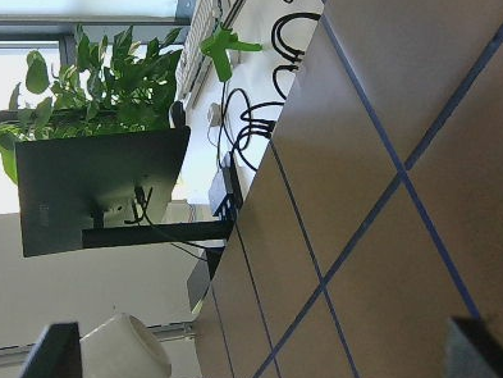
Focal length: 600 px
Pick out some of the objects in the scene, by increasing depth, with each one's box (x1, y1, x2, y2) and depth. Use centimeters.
1. black cable: [271, 12, 320, 100]; 87.8 cm
2. black cable: [221, 88, 283, 172]; 102.3 cm
3. green plastic object: [200, 26, 262, 82]; 107.3 cm
4. black computer monitor: [15, 127, 189, 258]; 115.5 cm
5. black power adapter: [209, 152, 243, 223]; 127.6 cm

